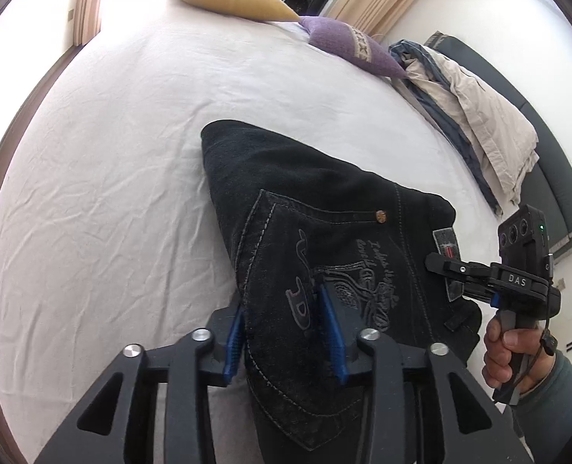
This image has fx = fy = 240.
### Find the purple pillow and give the pixel. It may not be in the frame, in which case answer "can't see it".
(348,44)

### Please tell me whether the point at (380,80) or the white bed sheet at (98,197) is farther from the camera. It may not be in the frame, in which case answer "can't see it".
The point at (380,80) is further away.

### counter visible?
No

### Distance of the black pants at (310,220) from the lens? In cm, please. No need to be exact. It may not be in the frame, in which case answer "can't see it".
That's 16 cm.

